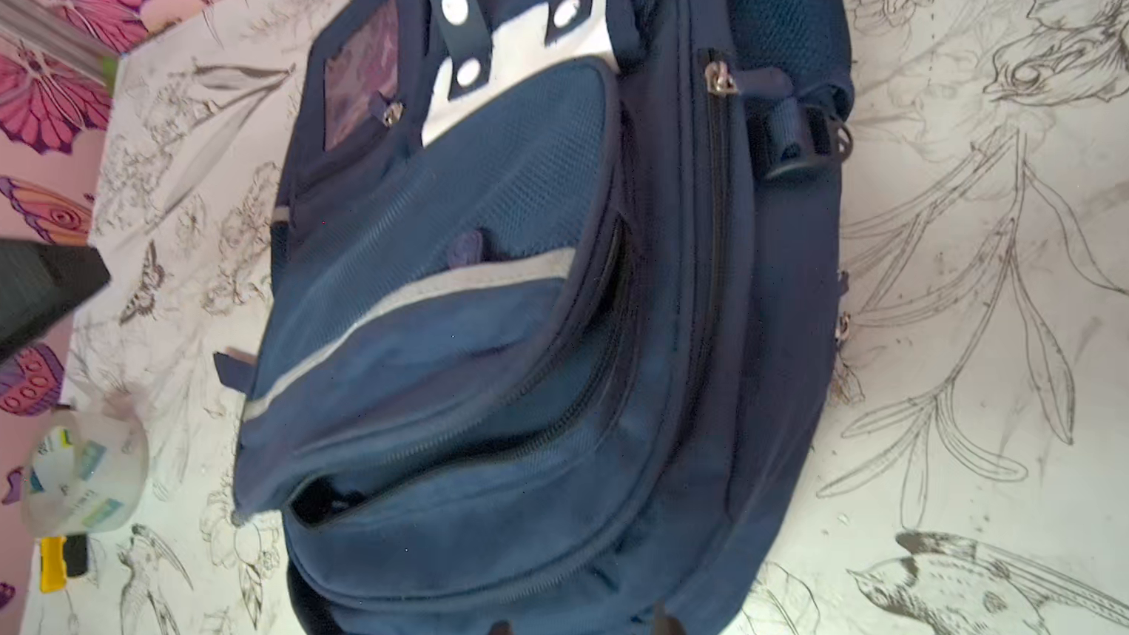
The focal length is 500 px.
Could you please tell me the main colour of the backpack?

Navy blue

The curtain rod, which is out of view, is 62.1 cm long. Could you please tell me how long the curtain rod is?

The curtain rod is 62.1 cm long.

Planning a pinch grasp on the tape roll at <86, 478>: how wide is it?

Something like 11.1 cm.

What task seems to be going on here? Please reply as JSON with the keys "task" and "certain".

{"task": "possibly handling a bag with an open front pocket", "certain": false}

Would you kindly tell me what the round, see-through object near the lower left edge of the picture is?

It looks like a roll of clear tape.

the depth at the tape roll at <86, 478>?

Estimated at 42.9 cm.

